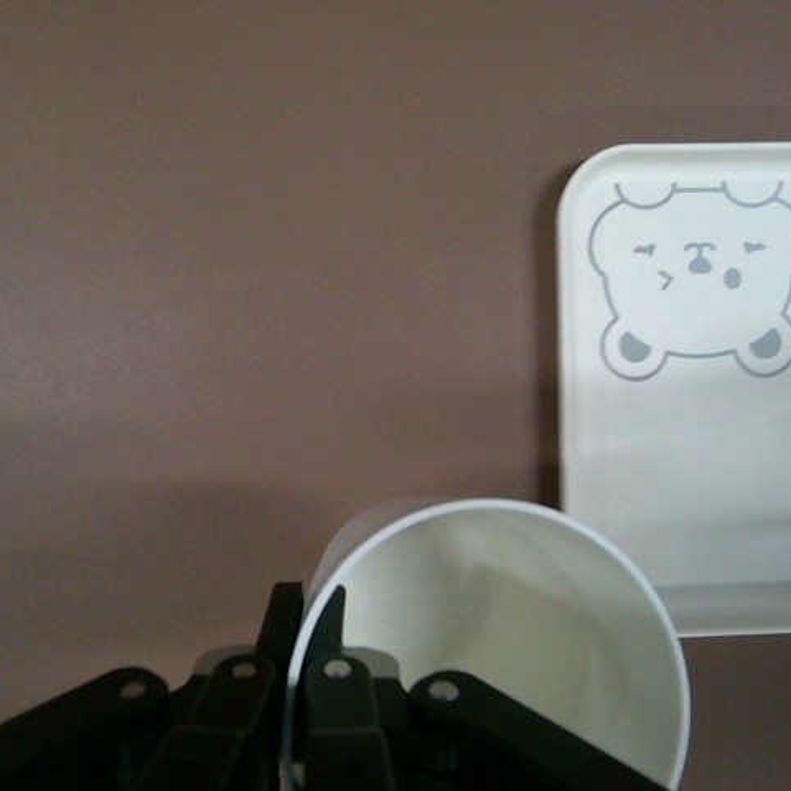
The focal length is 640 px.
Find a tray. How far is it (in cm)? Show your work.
Pixel: (712, 262)
Opposite edges: (713, 144), (713, 633)
Apparent size = 633 - 144 = 489 px
True size ≈ 22.1 cm
Depth = focal length × true size / apparent size = 640 × 22.1 / 489 = 28.9 cm
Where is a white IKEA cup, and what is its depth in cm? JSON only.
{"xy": [500, 592], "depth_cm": 19.4}
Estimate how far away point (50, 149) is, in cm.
28.6
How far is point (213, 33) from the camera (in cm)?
28.6
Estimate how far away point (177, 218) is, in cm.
28.8
